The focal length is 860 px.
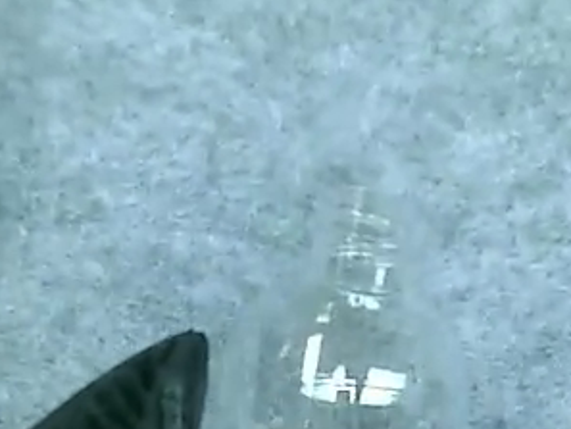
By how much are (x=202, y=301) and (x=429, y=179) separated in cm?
4.8

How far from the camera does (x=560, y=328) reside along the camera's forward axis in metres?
0.17

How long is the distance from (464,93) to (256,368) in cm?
6.5

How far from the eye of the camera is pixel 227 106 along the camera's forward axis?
0.15m

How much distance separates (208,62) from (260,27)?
11 mm

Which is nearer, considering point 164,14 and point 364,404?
point 164,14

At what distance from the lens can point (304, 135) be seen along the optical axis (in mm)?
155

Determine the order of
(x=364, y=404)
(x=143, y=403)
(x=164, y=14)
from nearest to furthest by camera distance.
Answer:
1. (x=143, y=403)
2. (x=164, y=14)
3. (x=364, y=404)

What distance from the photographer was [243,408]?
0.560ft

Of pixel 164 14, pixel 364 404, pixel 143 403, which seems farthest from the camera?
pixel 364 404

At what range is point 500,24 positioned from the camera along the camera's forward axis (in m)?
0.15

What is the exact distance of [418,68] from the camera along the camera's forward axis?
0.15 meters

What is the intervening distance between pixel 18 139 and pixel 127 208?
23mm

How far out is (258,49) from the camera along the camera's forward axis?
150 millimetres

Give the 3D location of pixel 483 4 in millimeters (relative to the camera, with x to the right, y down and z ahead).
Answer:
(34, -36, 149)

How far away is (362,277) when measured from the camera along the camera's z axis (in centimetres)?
16.3

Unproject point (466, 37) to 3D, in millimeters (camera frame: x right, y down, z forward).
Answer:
(32, -31, 151)

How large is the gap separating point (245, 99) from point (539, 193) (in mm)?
57

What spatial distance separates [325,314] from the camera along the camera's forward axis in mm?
165

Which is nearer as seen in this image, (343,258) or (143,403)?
(143,403)

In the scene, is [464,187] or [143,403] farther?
[464,187]

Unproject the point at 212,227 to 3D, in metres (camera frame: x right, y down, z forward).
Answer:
(-0.013, 0.002, 0.159)
